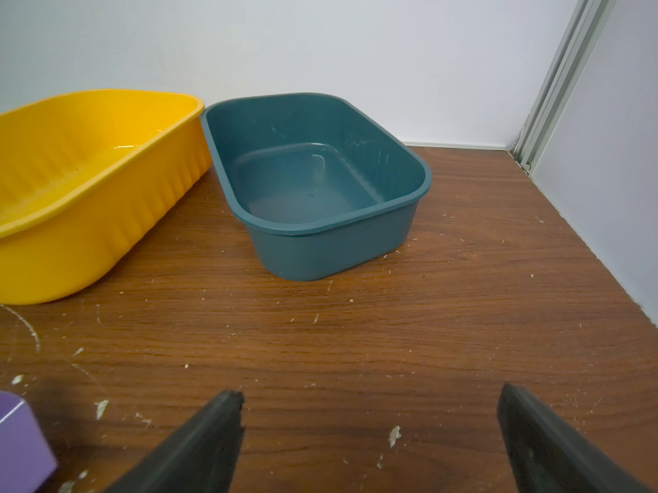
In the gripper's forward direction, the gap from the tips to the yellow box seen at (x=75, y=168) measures 9.9 inches.
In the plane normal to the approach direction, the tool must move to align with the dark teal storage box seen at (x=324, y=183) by 1.8 inches left and 0.1 inches up.
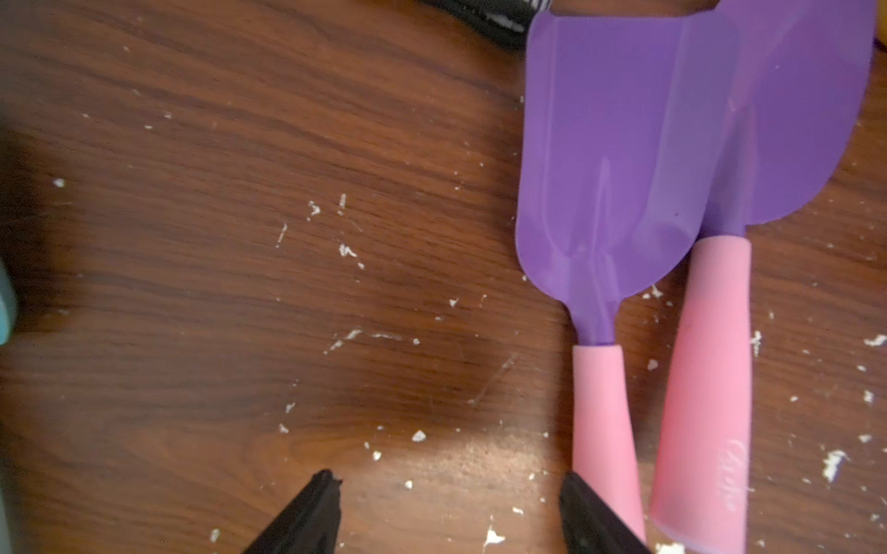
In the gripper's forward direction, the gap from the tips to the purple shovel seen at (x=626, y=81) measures 2.5 inches.
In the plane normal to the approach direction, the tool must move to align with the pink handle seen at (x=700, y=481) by 3.3 inches right and 0.2 inches down.
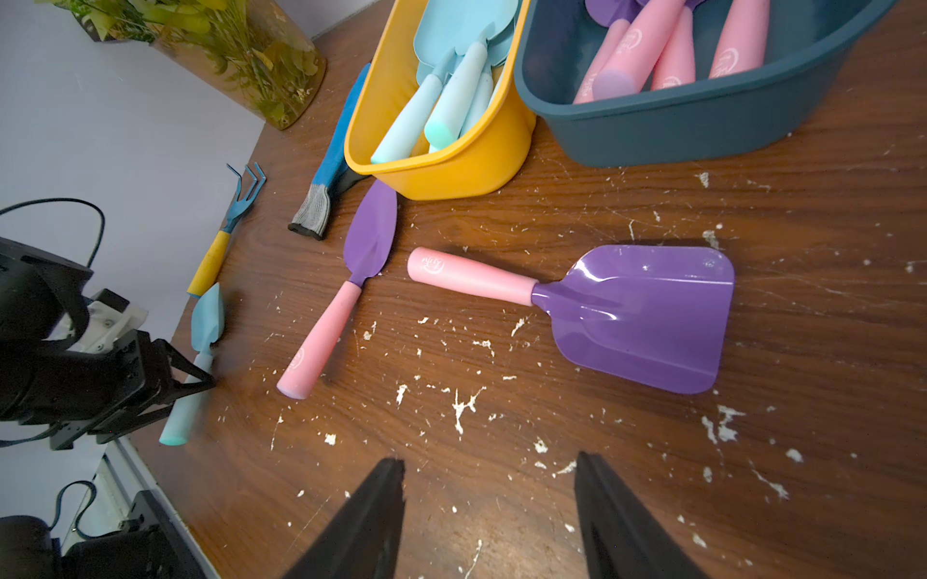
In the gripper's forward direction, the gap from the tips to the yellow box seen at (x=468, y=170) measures 7.3 inches.
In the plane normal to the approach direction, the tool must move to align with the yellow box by 0.4 inches left and 2.2 inches up.
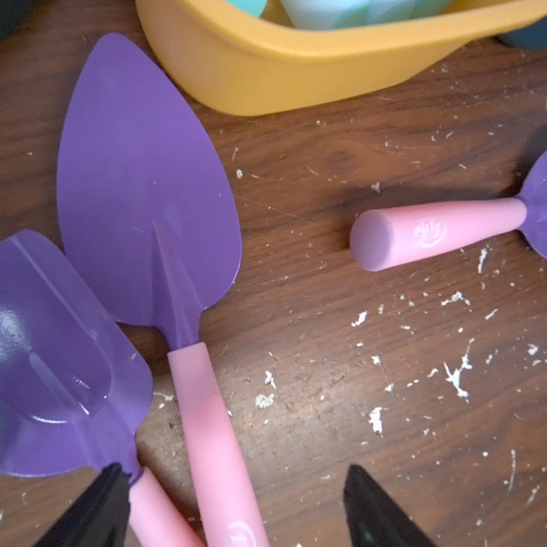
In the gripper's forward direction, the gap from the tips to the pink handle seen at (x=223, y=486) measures 0.6 inches.
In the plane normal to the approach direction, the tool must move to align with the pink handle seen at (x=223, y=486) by 0.1 inches left and 1.2 inches down.
